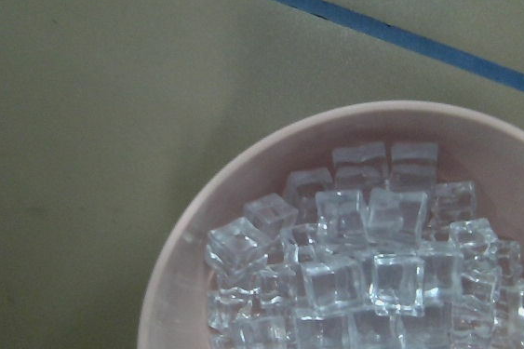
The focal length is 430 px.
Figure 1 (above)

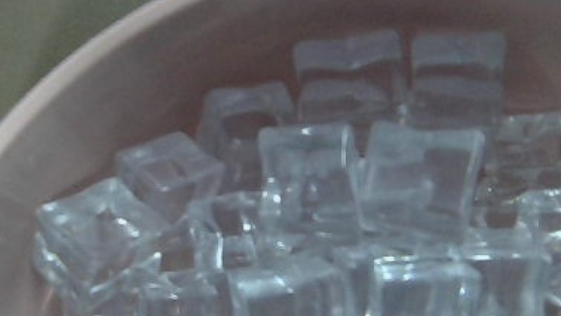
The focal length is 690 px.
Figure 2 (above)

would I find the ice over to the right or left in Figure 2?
Left.

